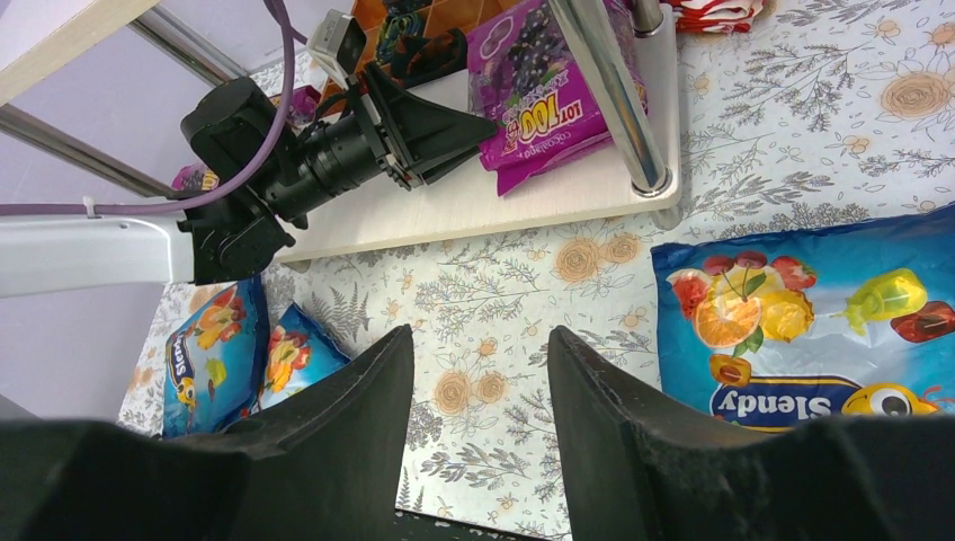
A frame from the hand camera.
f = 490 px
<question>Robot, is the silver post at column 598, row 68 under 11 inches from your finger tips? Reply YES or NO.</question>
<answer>YES.</answer>
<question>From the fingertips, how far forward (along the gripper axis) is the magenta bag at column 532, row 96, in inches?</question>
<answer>Around 10.6 inches.</answer>
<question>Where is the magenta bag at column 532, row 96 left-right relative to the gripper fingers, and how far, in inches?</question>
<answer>Right 1.6 inches.</answer>
